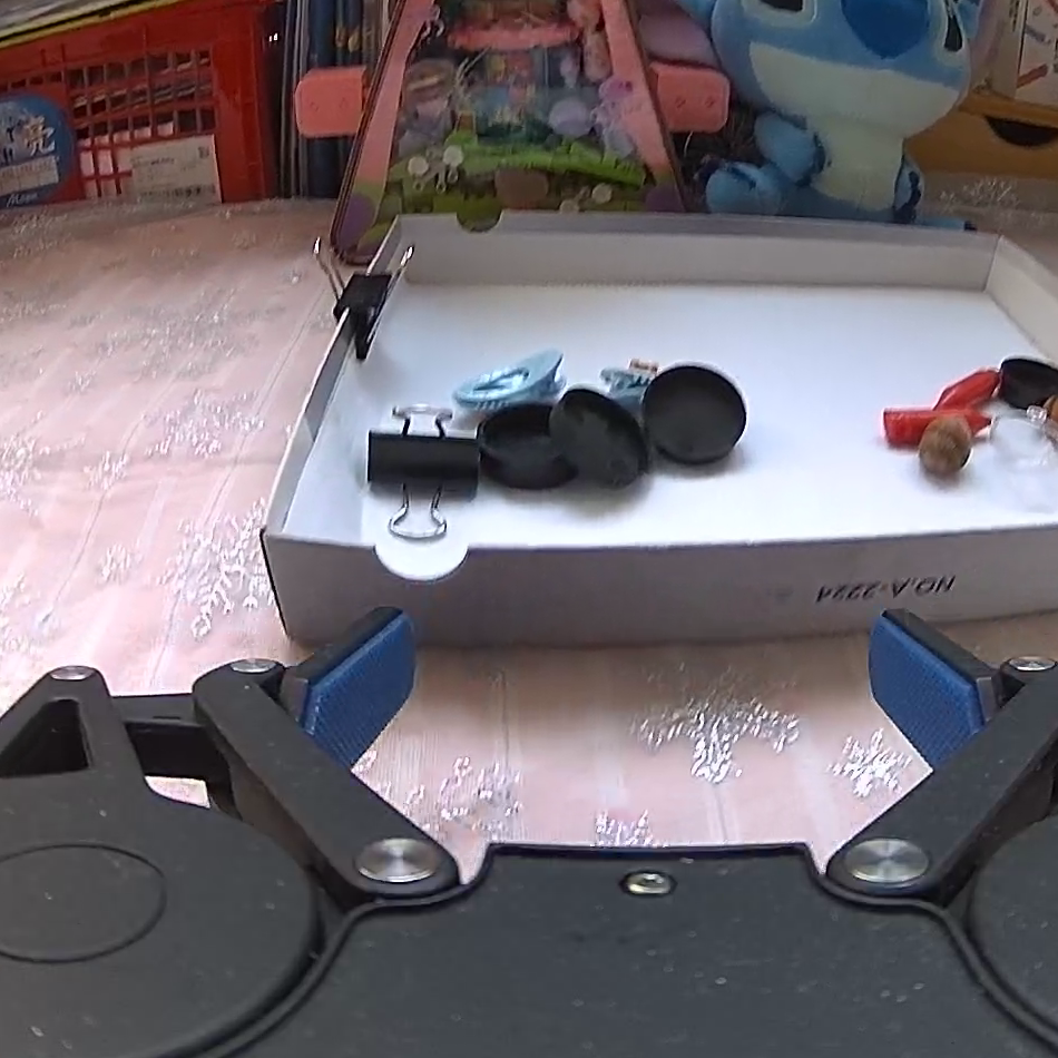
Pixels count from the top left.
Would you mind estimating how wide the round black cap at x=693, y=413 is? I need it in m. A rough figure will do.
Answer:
approx. 0.03 m
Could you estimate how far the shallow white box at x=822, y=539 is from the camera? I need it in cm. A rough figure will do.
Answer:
approx. 18 cm
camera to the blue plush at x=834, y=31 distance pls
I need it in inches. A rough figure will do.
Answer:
approx. 15 in
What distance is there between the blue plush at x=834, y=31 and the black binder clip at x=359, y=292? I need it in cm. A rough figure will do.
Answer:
approx. 26 cm
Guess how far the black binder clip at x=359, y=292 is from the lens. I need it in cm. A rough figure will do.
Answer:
approx. 28 cm
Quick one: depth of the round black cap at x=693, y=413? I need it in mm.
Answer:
approx. 264 mm
